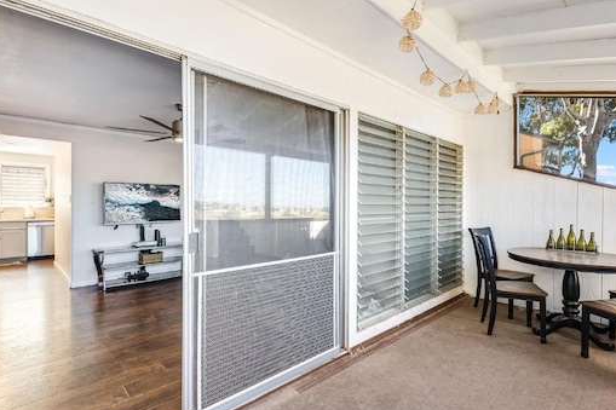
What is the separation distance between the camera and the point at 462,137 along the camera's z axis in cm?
455

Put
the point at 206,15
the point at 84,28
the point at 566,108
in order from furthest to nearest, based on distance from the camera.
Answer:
the point at 566,108 → the point at 206,15 → the point at 84,28

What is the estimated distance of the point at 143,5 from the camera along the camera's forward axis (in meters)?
1.69

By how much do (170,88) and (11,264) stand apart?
6486mm

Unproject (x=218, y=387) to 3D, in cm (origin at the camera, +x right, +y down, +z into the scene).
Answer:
(-53, 110, 206)

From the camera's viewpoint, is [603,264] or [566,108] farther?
[566,108]

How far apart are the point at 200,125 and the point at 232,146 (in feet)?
0.78

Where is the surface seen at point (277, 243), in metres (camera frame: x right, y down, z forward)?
(-0.21, 0.27, 2.36)

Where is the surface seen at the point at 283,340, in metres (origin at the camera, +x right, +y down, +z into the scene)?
(-0.16, 0.95, 2.38)

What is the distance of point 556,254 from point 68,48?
15.4 feet

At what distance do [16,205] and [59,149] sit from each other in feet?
10.5

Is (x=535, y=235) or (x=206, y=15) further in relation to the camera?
(x=535, y=235)

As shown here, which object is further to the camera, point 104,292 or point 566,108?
point 104,292

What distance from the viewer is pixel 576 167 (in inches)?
147

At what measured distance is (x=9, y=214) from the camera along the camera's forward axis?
776 centimetres

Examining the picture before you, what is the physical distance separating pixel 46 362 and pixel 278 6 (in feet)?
10.7

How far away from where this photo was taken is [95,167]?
5468 millimetres

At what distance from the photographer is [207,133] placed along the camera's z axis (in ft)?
6.49

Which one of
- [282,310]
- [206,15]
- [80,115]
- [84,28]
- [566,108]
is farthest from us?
[80,115]

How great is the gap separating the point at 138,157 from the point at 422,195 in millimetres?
4782

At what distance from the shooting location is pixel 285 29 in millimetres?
2315

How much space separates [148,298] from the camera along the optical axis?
473 centimetres

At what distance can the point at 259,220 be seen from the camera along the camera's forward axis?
7.42ft
